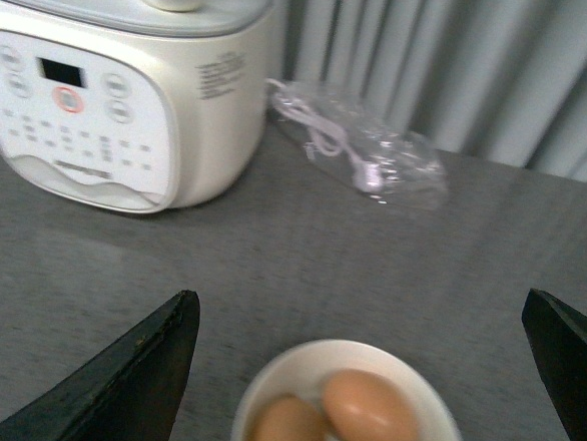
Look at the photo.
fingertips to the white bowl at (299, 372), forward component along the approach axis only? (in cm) 7.9 cm
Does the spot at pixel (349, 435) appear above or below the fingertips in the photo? Below
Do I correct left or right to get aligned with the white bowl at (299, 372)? Left
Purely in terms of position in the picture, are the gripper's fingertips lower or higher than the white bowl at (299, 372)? Higher
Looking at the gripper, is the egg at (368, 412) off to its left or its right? Right
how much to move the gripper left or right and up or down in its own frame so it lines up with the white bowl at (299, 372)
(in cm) 2.1 cm left, 12.8 cm down
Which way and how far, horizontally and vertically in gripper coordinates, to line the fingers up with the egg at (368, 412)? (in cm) 1.8 cm right, 13.8 cm down
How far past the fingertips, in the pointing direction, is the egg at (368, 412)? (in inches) 2.4 in
